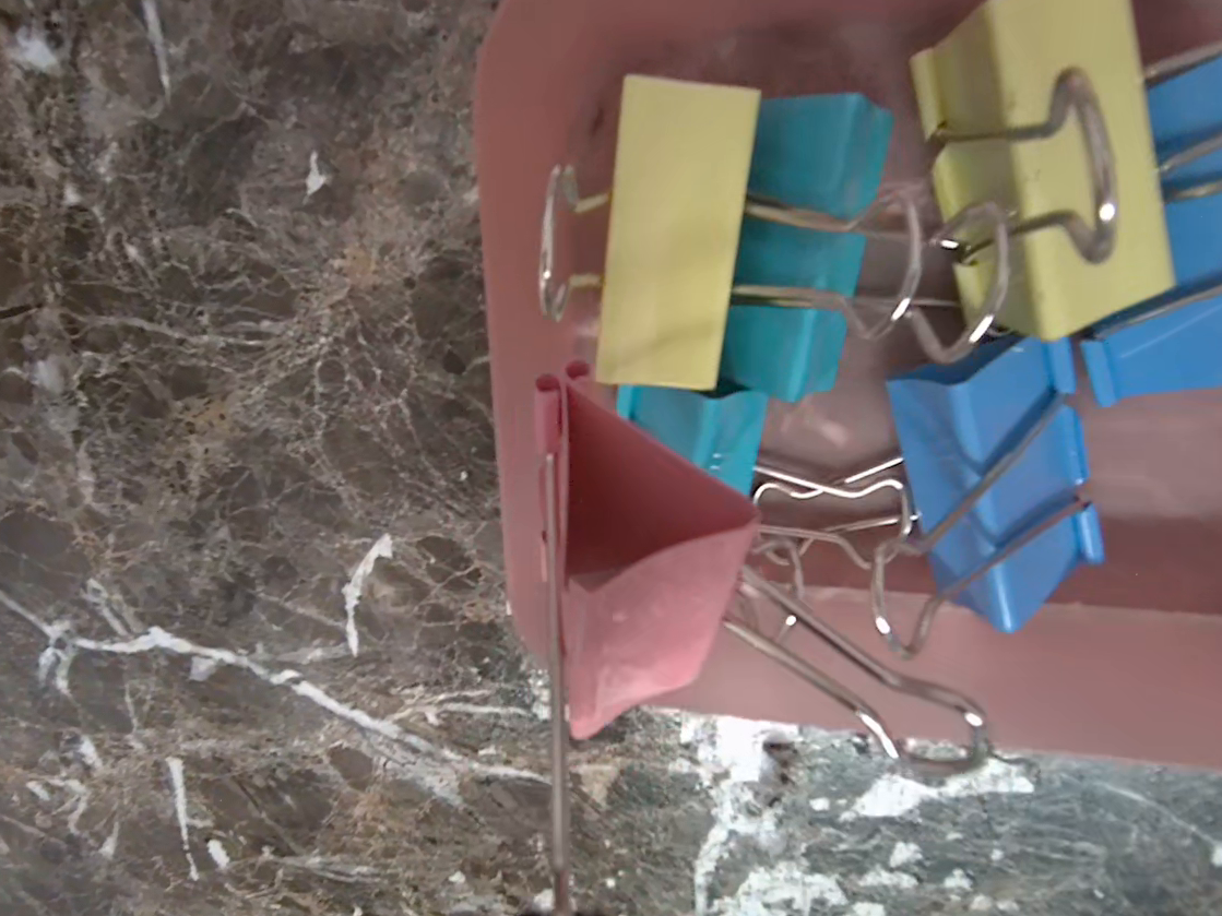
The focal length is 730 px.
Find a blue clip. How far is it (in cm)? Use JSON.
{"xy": [983, 417], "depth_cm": 14.1}
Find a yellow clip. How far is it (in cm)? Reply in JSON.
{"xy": [1041, 62], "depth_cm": 11.4}
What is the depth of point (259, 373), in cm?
20.4
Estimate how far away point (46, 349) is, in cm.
21.9
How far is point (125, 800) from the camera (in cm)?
28.4
